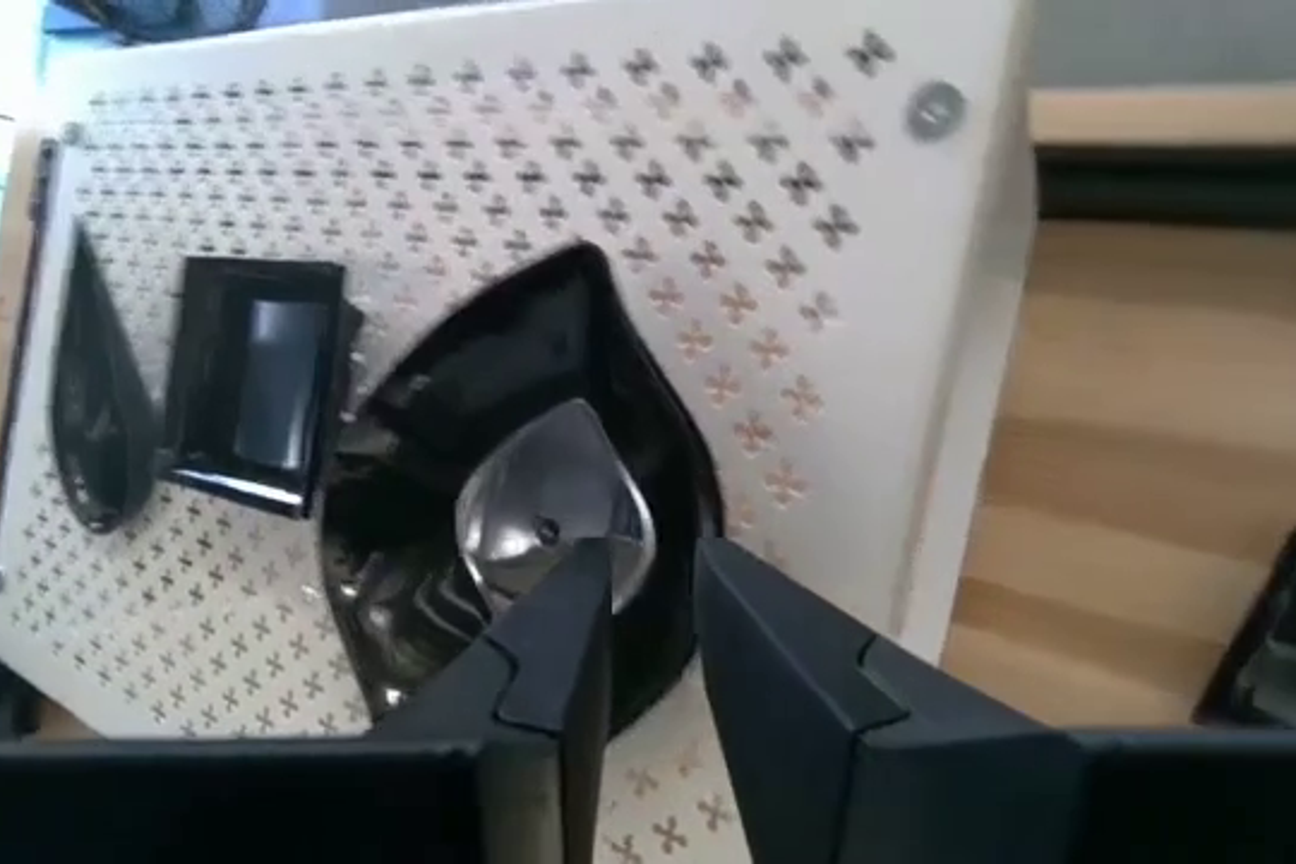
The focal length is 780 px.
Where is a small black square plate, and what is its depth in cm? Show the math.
Position in the image: (267, 315)
Opposite edges: (241, 502), (277, 262)
Apparent size = √((277 − 241)² + (502 − 262)²) = 243 px
Real size ≈ 6.2 cm
Distance from the camera = focal length × real size ÷ apparent size = 780 × 6.2 ÷ 243 = 19.9 cm
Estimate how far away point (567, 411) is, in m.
0.139
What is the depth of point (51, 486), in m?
0.275
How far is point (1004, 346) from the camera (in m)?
0.262
